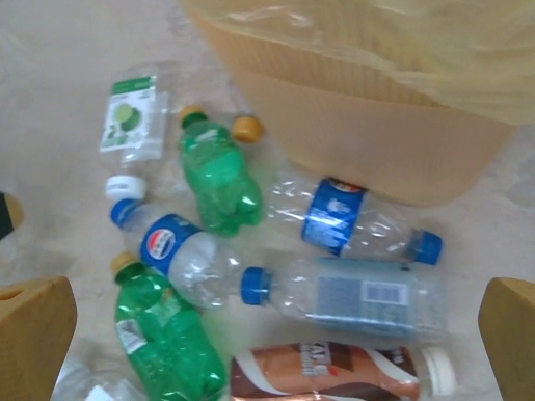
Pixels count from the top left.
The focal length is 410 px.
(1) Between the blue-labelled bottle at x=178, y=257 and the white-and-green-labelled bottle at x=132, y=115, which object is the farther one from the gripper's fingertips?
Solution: white-and-green-labelled bottle
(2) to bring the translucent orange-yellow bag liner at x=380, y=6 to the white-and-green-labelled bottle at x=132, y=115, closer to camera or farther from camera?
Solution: farther
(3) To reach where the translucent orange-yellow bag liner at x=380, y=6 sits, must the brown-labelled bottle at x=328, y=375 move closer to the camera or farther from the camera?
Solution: closer
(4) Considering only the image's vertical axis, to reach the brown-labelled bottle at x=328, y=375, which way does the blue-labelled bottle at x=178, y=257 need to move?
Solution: down
